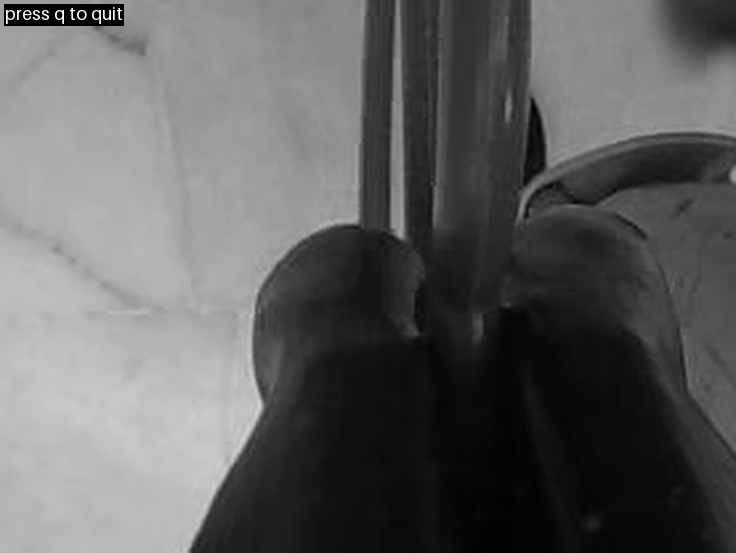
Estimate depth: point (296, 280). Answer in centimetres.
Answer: 8.1 centimeters
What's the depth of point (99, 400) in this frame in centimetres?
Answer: 66.2 centimeters
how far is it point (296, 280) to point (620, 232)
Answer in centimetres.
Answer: 2.7 centimeters
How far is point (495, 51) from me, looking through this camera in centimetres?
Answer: 7.2 centimeters
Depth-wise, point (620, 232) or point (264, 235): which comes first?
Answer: point (620, 232)
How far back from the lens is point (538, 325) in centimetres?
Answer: 7.4 centimeters
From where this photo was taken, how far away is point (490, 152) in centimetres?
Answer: 7.5 centimeters
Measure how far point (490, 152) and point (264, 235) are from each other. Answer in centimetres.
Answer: 56.6 centimeters
